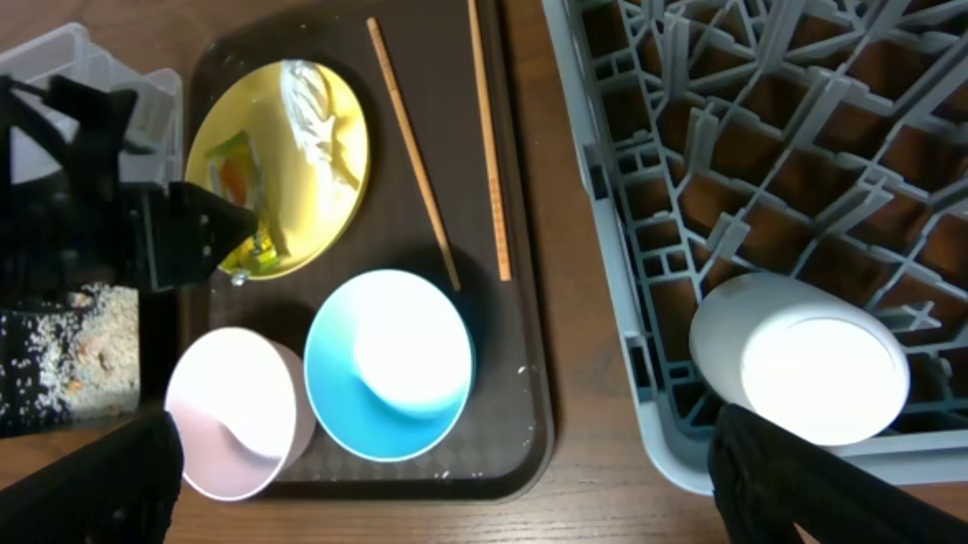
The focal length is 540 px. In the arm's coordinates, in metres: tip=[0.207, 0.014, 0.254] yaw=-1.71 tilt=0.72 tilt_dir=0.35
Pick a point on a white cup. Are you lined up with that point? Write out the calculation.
White cup: at (800, 359)
Spot straight below the gripper: (599, 390)
Error right in the picture ~ 0.087 m
Error up in the picture ~ 0.018 m
Picture right, in the arm's axes = (cos(yaw), sin(yaw)) = (cos(-1.71), sin(-1.71)) = (-0.139, -0.990)
Picture up, in the arm's axes = (-sin(yaw), cos(yaw)) = (0.990, -0.139)
Move = error right * picture right + error up * picture up = 0.087 * (-0.139, -0.990) + 0.018 * (0.990, -0.139) = (0.006, -0.089) m
New position = tip + move = (0.207, 0.014) + (0.006, -0.089) = (0.213, -0.075) m
Distance to move = sqrt(0.006**2 + (-0.089)**2) = 0.089 m
Lined up (within 0.02 m)? 0.089 >= 0.02, so no
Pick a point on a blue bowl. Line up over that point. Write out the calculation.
Blue bowl: at (390, 361)
Spot straight below the gripper: (599, 390)
Error right in the picture ~ -0.142 m
Error up in the picture ~ 0.017 m
Picture right, in the arm's axes = (cos(yaw), sin(yaw)) = (cos(-1.71), sin(-1.71)) = (-0.139, -0.990)
Picture up, in the arm's axes = (-sin(yaw), cos(yaw)) = (0.990, -0.139)
Move = error right * picture right + error up * picture up = -0.142 * (-0.139, -0.990) + 0.017 * (0.990, -0.139) = (0.037, 0.138) m
New position = tip + move = (0.207, 0.014) + (0.037, 0.138) = (0.244, 0.152) m
Distance to move = sqrt(0.037**2 + 0.138**2) = 0.143 m
Already lined up (within 0.02 m)? 0.143 >= 0.02, so no
